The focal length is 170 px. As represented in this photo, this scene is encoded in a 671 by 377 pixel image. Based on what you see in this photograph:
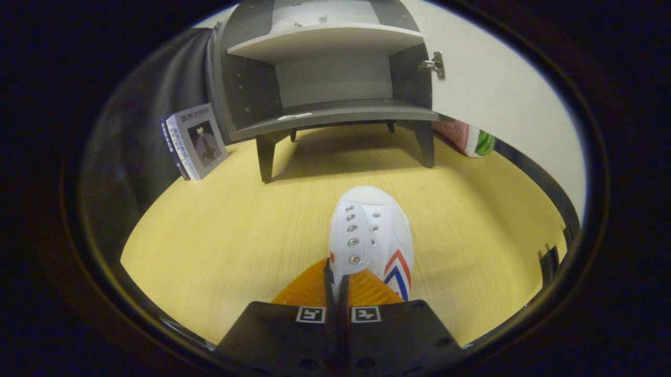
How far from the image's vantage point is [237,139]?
0.208 metres

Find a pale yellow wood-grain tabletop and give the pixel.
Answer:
(220,240)

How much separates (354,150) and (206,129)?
17.15 inches

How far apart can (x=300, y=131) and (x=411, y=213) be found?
1.630ft

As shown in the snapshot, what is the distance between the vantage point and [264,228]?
0.196 m

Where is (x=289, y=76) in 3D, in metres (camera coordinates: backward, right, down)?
(-0.342, -0.138, -0.369)

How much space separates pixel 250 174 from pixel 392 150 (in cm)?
30.4

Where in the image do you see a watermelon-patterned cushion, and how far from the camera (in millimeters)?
(472,140), 248 millimeters

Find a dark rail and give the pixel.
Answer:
(545, 183)

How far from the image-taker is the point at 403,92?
0.302m

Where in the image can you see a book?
(196,141)

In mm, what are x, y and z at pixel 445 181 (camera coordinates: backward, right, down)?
(-230, 163, -24)

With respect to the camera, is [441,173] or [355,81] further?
[355,81]

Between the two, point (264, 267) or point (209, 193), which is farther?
point (209, 193)

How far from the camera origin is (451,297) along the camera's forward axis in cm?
9.8

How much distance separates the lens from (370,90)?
38.2cm

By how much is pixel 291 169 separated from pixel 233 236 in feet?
0.590

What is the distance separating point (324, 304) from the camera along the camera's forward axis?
79 millimetres

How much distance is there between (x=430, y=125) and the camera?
0.753ft

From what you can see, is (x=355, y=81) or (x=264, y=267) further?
(x=355, y=81)

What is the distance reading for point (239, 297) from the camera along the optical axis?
117 mm
